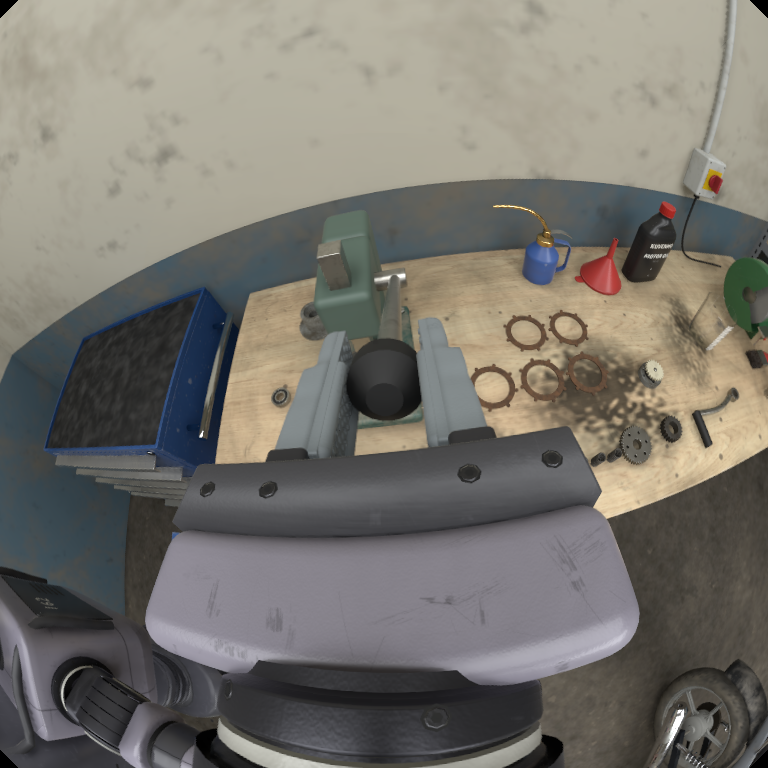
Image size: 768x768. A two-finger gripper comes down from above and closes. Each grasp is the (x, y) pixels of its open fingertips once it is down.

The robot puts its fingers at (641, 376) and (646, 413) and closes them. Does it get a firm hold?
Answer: No

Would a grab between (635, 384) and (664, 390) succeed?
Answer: No

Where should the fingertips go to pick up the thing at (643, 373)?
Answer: [[637, 362], [660, 389]]

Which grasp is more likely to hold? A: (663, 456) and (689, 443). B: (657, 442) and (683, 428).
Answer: B

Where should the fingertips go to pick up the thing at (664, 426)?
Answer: [[660, 414], [677, 447]]

